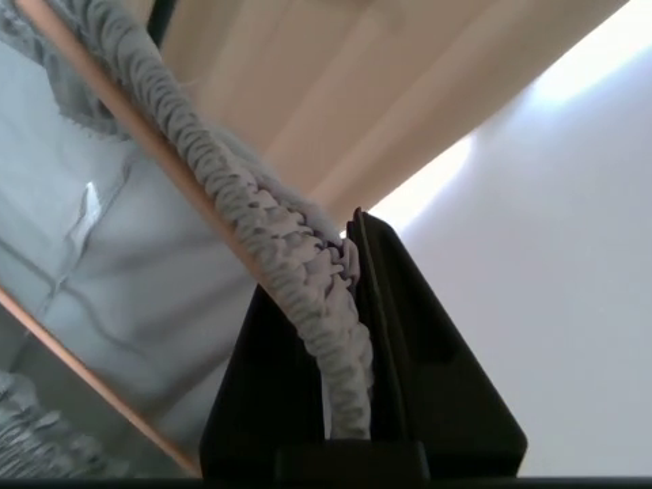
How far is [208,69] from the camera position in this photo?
0.874 meters

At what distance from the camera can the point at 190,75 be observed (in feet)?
2.833

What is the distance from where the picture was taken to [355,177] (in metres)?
1.274

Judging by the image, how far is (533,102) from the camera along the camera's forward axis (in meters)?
0.971
